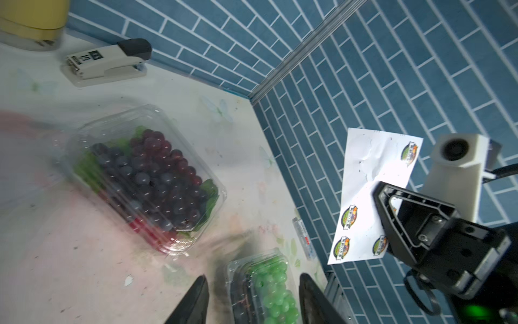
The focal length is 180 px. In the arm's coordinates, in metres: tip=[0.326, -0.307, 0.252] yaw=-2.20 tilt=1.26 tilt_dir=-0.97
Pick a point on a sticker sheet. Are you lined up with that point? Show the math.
Sticker sheet: pixel (382, 154)
Going straight down, the gripper lands at: (115, 301)
Offset right in the picture ≈ 0.084 m
Offset up in the picture ≈ 0.090 m
Picture right, in the arm's axes = (cos(yaw), sin(yaw)) = (cos(-2.20), sin(-2.20)) = (-0.589, -0.808)
Picture up, in the arm's axes = (-sin(yaw), cos(yaw)) = (0.808, -0.589)
Move = offset right × picture right + offset up × picture up = 0.084 × (-0.589, -0.808) + 0.090 × (0.808, -0.589) = (0.023, -0.121) m
Goal = tip + move = (0.326, -0.307) + (0.023, -0.121) = (0.349, -0.428) m
Length of the move = √(0.023² + (-0.121)²) = 0.123 m
Lined up (within 0.02 m)? 0.123 ≥ 0.02, so no
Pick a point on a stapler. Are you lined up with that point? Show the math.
Stapler: pixel (110, 63)
Going straight down, the gripper lands at: (115, 301)
Offset right in the picture ≈ -0.142 m
Offset up in the picture ≈ 0.309 m
Picture right, in the arm's axes = (cos(yaw), sin(yaw)) = (cos(-2.20), sin(-2.20)) = (-0.589, -0.808)
Picture up, in the arm's axes = (-sin(yaw), cos(yaw)) = (0.808, -0.589)
Move = offset right × picture right + offset up × picture up = -0.142 × (-0.589, -0.808) + 0.309 × (0.808, -0.589) = (0.333, -0.067) m
Goal = tip + move = (0.326, -0.307) + (0.333, -0.067) = (0.659, -0.374) m
Length of the move = √(0.333² + (-0.067)²) = 0.340 m
Lined up (within 0.02 m)? 0.340 ≥ 0.02, so no
